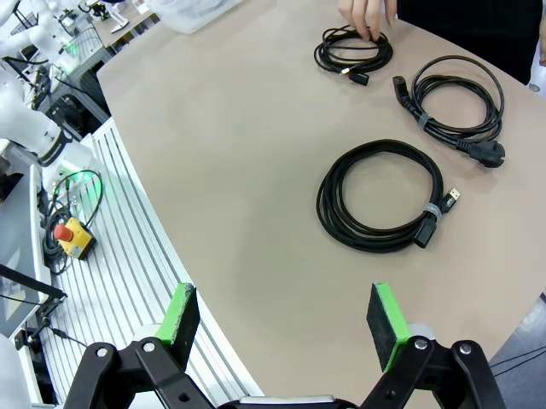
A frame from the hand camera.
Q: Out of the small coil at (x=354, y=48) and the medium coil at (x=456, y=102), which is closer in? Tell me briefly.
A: Looks like the medium coil.
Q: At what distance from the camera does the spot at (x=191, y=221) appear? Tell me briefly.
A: Approximately 17.2 in.
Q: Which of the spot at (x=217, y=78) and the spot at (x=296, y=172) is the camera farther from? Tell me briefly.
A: Probably the spot at (x=217, y=78).
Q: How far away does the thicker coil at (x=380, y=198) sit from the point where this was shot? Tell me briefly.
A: Somewhere near 14.3 in.
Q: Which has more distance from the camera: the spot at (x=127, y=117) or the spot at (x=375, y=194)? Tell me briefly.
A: The spot at (x=127, y=117), it's more distant.
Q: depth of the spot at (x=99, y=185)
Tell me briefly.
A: It's about 31.0 in away.
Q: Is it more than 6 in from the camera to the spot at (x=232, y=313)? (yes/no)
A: yes
